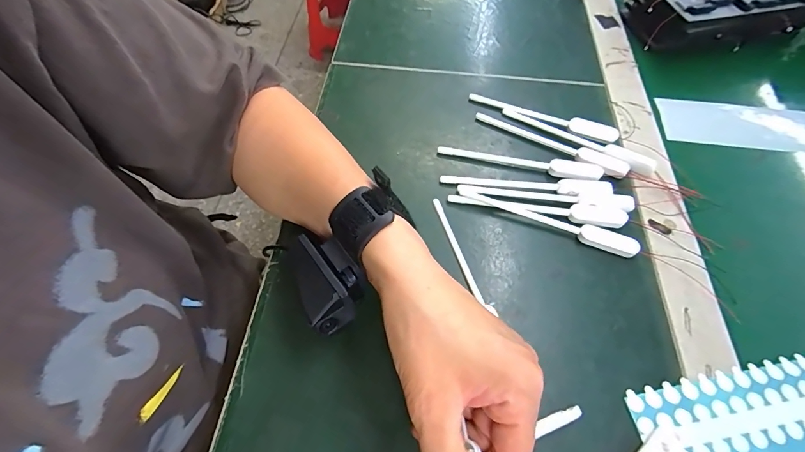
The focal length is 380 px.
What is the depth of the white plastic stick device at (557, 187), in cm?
32.7
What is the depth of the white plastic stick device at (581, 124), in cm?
37.6
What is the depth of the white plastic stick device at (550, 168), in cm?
34.2
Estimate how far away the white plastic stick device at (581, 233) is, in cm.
31.4
